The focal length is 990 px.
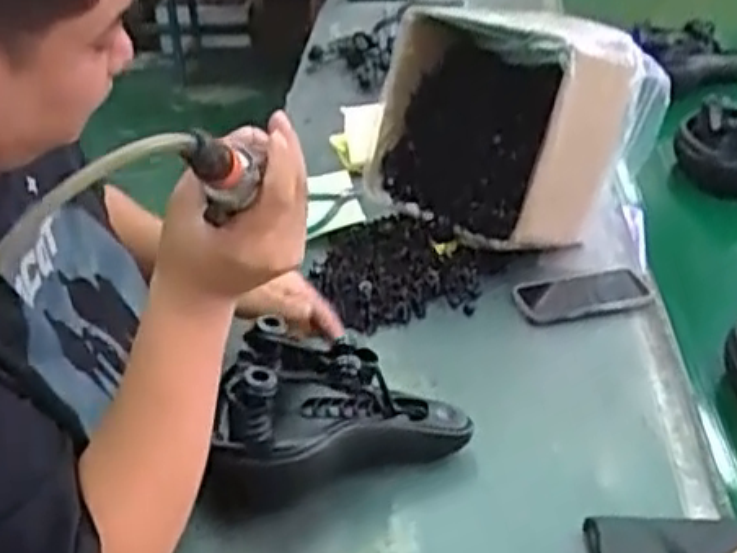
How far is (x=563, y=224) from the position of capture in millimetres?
1222

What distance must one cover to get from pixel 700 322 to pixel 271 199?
98.6cm

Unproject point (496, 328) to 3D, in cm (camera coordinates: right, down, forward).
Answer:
(14.6, 6.0, 113.0)

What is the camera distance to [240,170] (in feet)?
2.007

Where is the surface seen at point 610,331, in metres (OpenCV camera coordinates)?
(0.271, 0.062, 1.116)

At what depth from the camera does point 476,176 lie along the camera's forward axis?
4.016 feet

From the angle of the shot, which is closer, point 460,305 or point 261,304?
point 261,304

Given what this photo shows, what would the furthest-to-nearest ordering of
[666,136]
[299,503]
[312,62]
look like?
1. [312,62]
2. [666,136]
3. [299,503]

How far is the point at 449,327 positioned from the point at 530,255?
151mm

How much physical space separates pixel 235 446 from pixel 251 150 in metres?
0.315

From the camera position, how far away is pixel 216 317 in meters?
0.729

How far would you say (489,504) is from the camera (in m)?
0.911

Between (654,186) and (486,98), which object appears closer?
(486,98)

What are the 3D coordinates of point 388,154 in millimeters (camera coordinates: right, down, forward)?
(26, -160, 1294)

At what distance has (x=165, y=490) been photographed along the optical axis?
2.530 feet

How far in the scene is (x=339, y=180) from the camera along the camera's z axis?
1.398 metres

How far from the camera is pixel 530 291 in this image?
1.190 metres

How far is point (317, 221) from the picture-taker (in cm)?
132.9

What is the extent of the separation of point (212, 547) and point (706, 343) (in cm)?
88.7

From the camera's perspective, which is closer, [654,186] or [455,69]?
[455,69]

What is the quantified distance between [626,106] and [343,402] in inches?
21.30

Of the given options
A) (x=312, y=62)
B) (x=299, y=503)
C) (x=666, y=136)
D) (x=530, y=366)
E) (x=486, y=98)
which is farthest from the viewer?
(x=312, y=62)

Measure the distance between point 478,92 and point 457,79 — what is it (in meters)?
0.036
